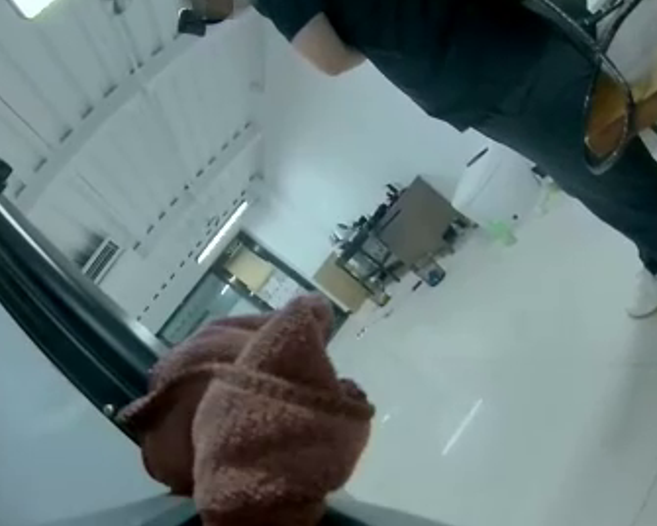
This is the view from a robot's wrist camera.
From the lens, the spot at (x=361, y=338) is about 340 cm away.
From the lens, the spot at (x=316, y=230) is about 494 cm away.
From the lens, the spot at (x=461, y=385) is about 135 cm away.
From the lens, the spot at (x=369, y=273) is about 431 cm away.
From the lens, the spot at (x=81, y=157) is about 161 cm away.
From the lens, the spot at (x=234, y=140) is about 379 cm away.
